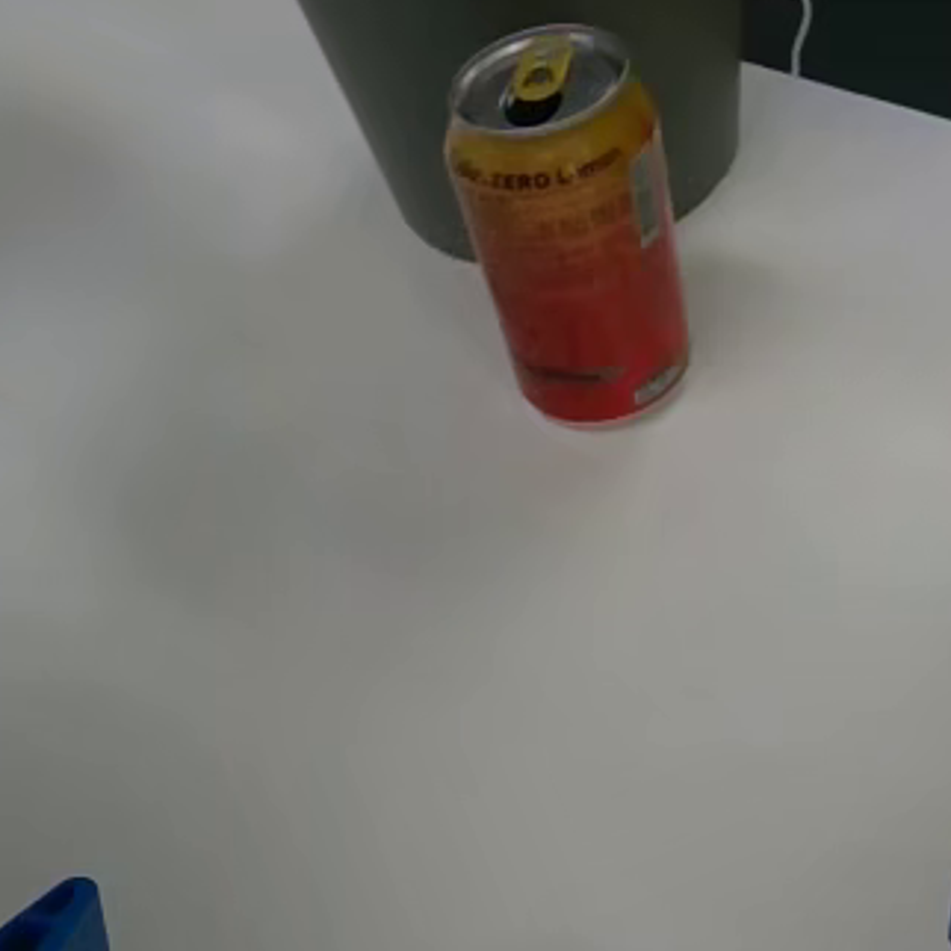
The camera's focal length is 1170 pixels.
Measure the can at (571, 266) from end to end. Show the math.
Physical size ≈ 12.7 cm
Edges: (535, 31), (596, 423)
Size in the image = √((596 - 535)² + (423 - 31)²) = 397 px
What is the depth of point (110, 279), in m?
0.548
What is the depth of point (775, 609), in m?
0.360
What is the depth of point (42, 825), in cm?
36.6
